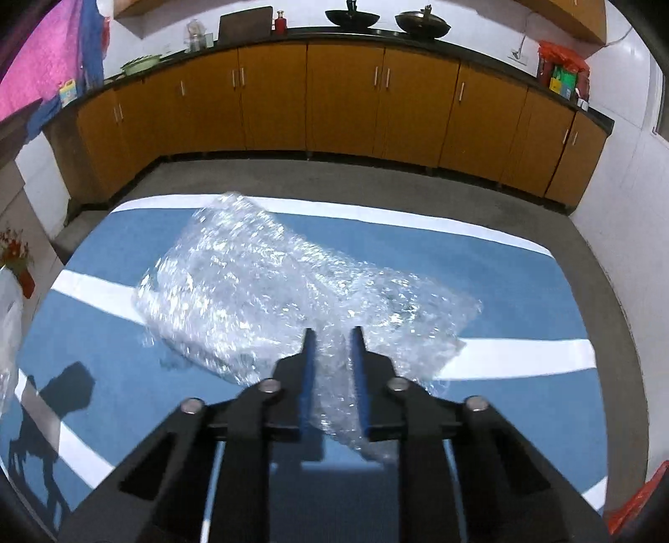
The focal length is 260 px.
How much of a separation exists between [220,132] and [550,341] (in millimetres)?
1683

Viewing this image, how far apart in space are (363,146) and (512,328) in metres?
1.344

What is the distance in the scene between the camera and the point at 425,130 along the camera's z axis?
114.6 cm

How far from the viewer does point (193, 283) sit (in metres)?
0.151

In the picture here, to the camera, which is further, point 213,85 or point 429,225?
point 213,85

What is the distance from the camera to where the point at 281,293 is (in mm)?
147

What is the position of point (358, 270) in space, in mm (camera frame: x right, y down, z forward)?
(15, -1, 161)

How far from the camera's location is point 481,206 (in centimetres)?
116.4

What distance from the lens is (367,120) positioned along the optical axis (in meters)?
1.164

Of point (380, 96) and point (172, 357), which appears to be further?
point (380, 96)

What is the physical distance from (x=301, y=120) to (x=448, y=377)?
1.407m

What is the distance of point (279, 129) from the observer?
1250 millimetres

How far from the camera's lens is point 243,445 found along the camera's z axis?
51 mm

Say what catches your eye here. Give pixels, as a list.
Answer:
- orange-lined trash bin (639, 501)

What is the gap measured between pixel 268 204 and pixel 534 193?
1.742 m

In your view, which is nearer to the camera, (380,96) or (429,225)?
(429,225)

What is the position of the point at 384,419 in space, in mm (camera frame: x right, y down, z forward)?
(15, 43, 65)

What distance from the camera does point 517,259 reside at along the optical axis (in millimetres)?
196
